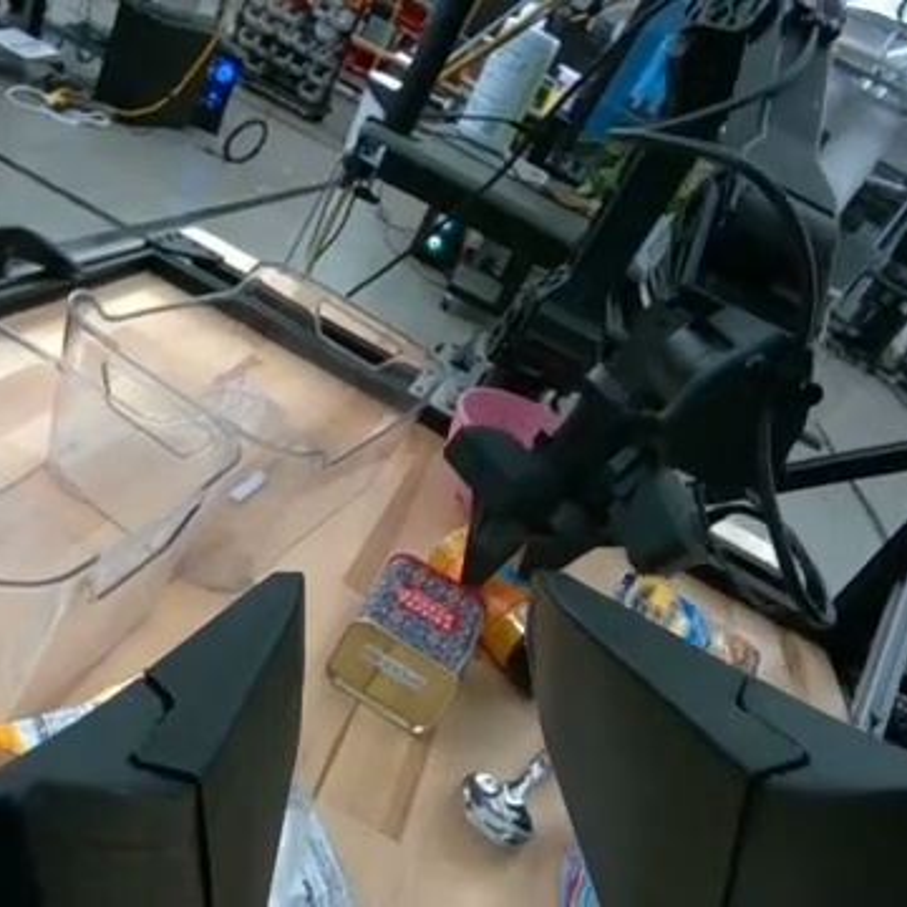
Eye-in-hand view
Let me know the length of the small patterned box @ (406,646). Give it in metres. -> 0.087 m
How much is the width of the small patterned box @ (406,646) in metres? -> 0.060 m
